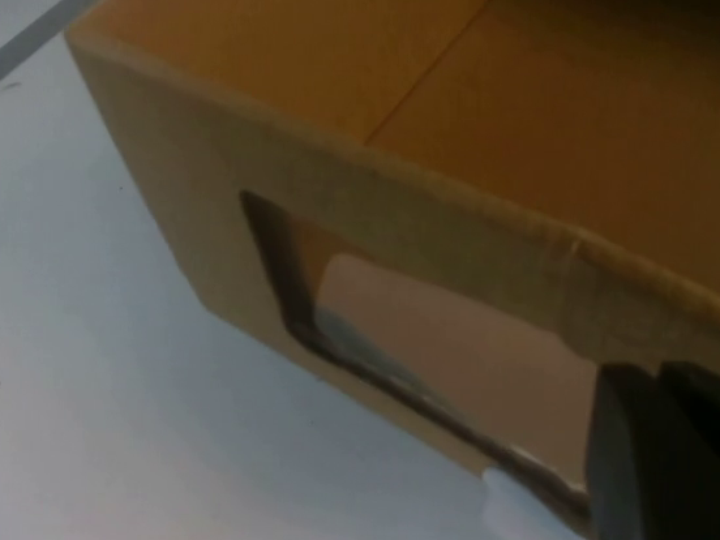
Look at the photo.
closest to cam between the spot at pixel (65, 415) and the spot at pixel (711, 397)?
The spot at pixel (711, 397).

Which of these two is further from the camera: the spot at pixel (303, 474), the spot at pixel (67, 292)?
The spot at pixel (67, 292).

For the log: distance between the spot at pixel (211, 397) and the spot at pixel (65, 415), in millimetres?
Around 77 mm.

Compared with the spot at pixel (211, 397), is the spot at pixel (26, 181) farther from the camera?
Yes.

How much is the distance from the spot at pixel (59, 172) to the spot at pixel (26, 181), in millimetres?
Around 23 mm.

Depth reading at the spot at pixel (59, 172), in millimetres?
Around 564 mm.

